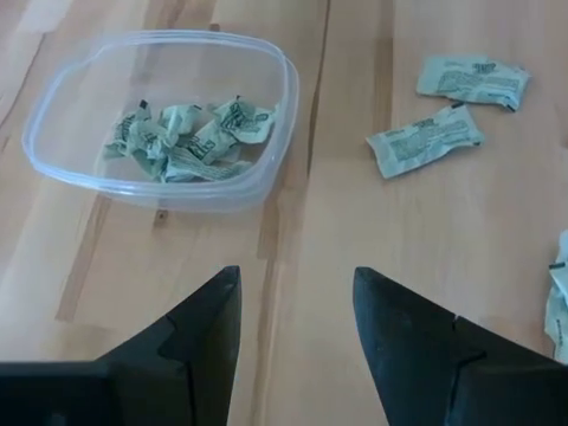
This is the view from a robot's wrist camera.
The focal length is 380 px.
Relative to the camera, is the surface at (72, 116) farther off than the surface at (386, 201)?
Yes
Is the surface at (11, 70) nearer than 200 millimeters to the camera or not?
No
From the camera, how far is the surface at (168, 167) (mm)?
215 millimeters
Measure the surface at (5, 350) to the surface at (168, 167), straight line. (in mm)
135 millimeters
What distance is the surface at (495, 284) from the camera at (mm)?
182 millimeters
how far apart the surface at (81, 370) and the surface at (386, 201)
(in mm)
187 millimeters
From the surface at (72, 116), how far is the surface at (11, 70) (mm)?
85 millimeters
